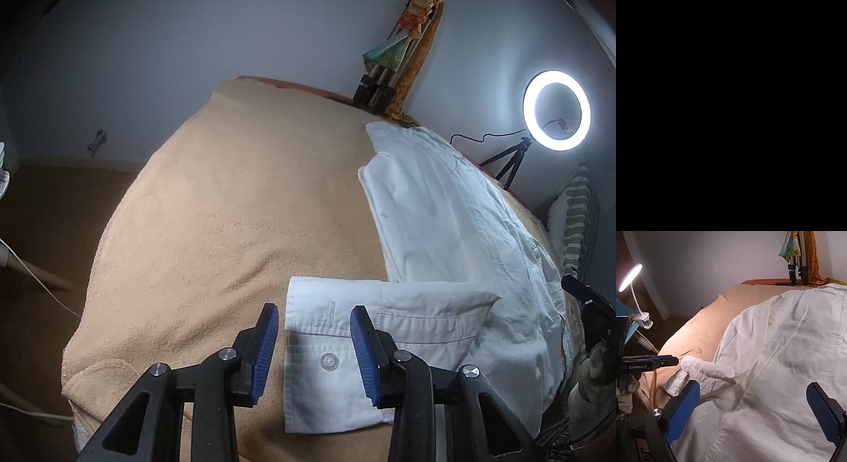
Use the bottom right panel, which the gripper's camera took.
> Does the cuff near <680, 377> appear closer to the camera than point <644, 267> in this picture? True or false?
True.
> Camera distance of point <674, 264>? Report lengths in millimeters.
The camera is 943mm from point <674, 264>.
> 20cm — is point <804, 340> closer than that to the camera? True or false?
False.
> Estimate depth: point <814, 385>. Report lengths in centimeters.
I'd estimate 9.4cm.
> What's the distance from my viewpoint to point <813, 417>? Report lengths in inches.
5.9in, roughly.
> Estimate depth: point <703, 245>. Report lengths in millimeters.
Close to 664mm.
